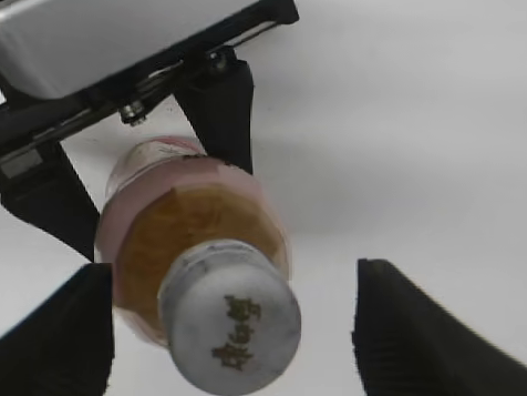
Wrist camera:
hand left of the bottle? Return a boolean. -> false
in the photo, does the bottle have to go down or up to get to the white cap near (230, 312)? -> down
